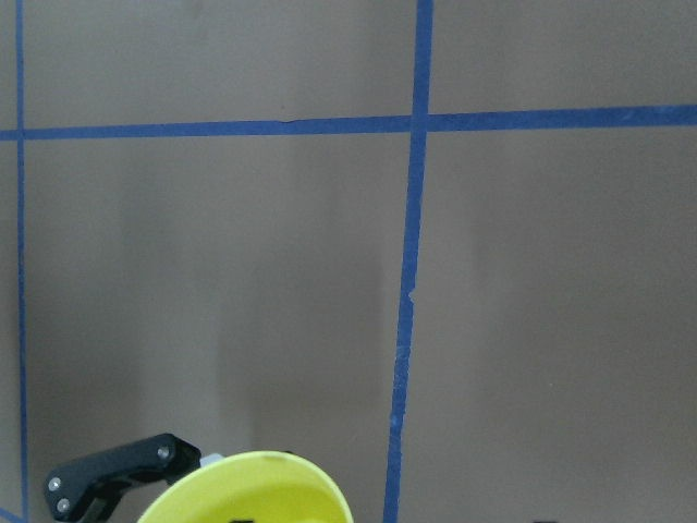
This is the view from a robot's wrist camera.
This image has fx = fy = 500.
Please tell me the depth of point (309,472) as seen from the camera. about 182 mm
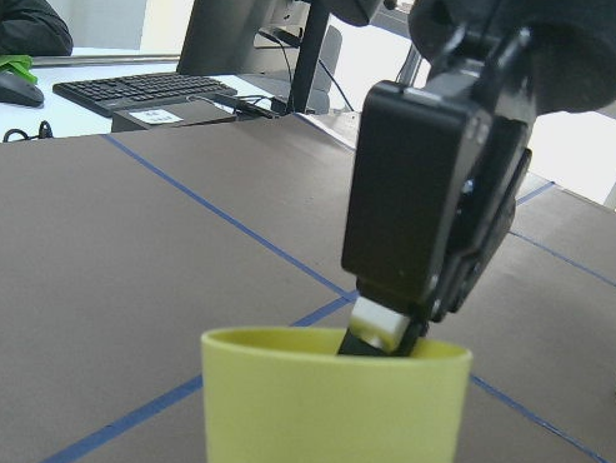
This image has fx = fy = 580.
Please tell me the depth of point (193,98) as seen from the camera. about 1214 mm
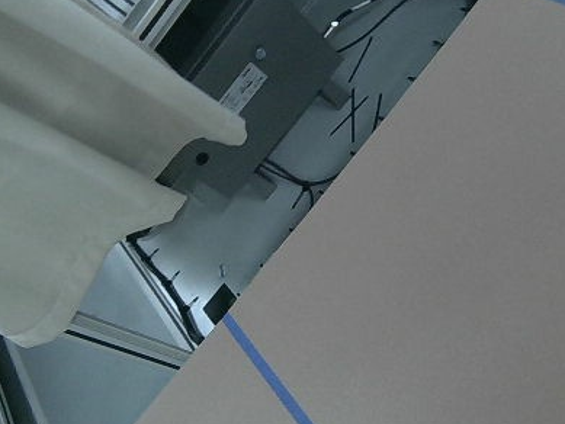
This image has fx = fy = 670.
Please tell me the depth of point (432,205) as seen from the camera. about 549 mm
